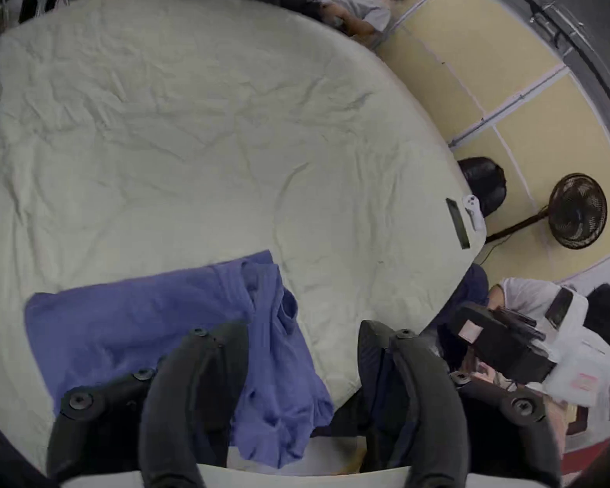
- direct distance the spot at pixel (218,91)–the spot at pixel (185,248) (centimeters): 25.6
- the spot at pixel (483,97) camera depth (centimeters): 77.8
- the spot at pixel (185,248) camera range (centimeters): 20.5
- the spot at pixel (422,255) depth from viewpoint (centimeters): 40.8
- line length the spot at pixel (478,120) to the spot at pixel (422,255) (centimeters): 111.7
- the spot at pixel (478,120) distance from lens (centimeters): 85.6
